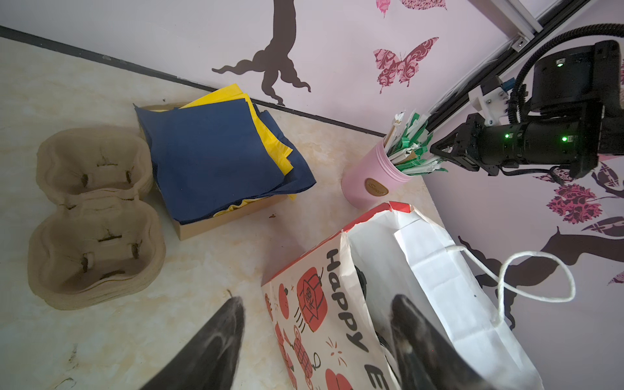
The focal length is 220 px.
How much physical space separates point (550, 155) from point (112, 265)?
55.8 cm

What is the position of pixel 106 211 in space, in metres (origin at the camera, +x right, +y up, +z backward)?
(-0.255, -0.030, -0.264)

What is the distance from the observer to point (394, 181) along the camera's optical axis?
0.460 m

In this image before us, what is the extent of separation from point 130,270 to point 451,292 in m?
0.371

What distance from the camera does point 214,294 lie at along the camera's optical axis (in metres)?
0.327

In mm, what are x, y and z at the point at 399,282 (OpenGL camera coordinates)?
(104, -112, -269)

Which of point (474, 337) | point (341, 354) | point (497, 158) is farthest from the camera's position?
point (497, 158)

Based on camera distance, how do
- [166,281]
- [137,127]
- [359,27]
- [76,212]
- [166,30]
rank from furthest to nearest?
[359,27] → [166,30] → [137,127] → [166,281] → [76,212]

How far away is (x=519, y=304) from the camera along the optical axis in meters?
0.584

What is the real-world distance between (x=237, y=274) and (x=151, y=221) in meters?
0.146

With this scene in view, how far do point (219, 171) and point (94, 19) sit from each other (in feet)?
1.166

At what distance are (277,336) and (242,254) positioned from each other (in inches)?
5.16

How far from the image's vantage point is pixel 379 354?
0.443 feet

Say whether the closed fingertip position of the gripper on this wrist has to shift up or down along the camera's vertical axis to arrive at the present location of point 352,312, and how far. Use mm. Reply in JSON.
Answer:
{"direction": "down", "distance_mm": 31}

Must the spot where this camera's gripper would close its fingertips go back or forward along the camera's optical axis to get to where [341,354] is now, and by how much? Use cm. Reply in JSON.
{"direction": "forward", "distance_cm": 7.7}

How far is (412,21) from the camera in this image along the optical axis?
0.530 metres

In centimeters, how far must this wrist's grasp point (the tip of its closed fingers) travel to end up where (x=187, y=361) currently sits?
4.9

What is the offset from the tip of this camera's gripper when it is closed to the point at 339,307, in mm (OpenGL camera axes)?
(18, -34, -69)

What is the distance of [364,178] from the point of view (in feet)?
1.624

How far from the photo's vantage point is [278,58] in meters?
0.533

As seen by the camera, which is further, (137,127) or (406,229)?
(137,127)

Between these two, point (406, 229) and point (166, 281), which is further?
point (166, 281)

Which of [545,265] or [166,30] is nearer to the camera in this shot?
[166,30]

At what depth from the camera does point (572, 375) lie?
0.499 m

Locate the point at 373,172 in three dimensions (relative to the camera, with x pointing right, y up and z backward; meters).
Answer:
(0.125, 0.027, -0.472)

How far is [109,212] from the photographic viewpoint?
0.266 m

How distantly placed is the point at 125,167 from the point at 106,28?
11.36 inches
